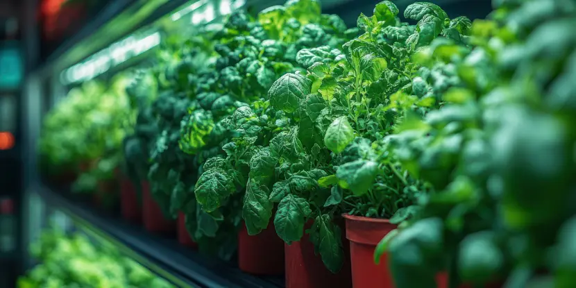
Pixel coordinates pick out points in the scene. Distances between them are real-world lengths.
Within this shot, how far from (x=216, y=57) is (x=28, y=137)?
10.9ft

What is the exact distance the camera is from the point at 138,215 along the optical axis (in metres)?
2.07

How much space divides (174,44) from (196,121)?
671mm

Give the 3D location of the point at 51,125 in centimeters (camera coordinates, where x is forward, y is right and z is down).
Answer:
(330, -145, -11)

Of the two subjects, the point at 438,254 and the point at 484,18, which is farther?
the point at 484,18

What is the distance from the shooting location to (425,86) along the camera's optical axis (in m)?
0.77

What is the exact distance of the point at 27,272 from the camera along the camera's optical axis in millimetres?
3465

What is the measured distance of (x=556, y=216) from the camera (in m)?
0.45

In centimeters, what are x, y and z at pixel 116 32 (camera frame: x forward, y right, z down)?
(256, -82, -53)

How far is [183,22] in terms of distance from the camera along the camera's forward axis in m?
2.16

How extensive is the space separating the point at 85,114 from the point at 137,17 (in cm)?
105

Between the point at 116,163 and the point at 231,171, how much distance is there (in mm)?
1368

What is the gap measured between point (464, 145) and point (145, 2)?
1.67 metres

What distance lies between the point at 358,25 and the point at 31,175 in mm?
3875

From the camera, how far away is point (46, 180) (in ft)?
11.8

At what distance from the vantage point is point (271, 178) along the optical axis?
1.05 metres

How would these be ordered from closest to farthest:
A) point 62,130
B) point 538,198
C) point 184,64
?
point 538,198 < point 184,64 < point 62,130

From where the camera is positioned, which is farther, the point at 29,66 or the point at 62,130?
the point at 29,66

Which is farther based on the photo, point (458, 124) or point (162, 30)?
point (162, 30)

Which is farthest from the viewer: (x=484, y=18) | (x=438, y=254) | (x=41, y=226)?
(x=41, y=226)

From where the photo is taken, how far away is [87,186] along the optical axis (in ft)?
8.57

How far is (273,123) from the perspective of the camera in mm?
1081

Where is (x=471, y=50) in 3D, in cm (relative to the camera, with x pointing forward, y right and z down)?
(83, 28, -14)
